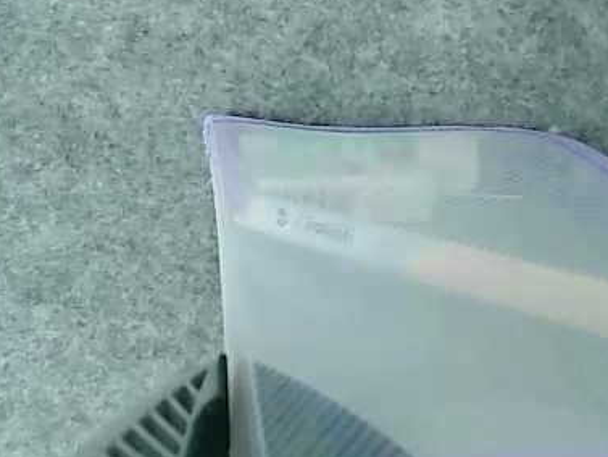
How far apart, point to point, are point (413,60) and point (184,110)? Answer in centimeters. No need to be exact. Looks like 9 centimetres.
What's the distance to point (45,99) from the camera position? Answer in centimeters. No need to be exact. The camera is 27 centimetres from point (45,99).
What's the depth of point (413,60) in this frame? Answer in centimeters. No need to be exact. Around 28 centimetres.
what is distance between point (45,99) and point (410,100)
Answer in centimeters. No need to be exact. Roughly 14 centimetres.
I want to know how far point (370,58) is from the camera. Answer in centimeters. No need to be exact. It's roughly 28 centimetres from the lens.
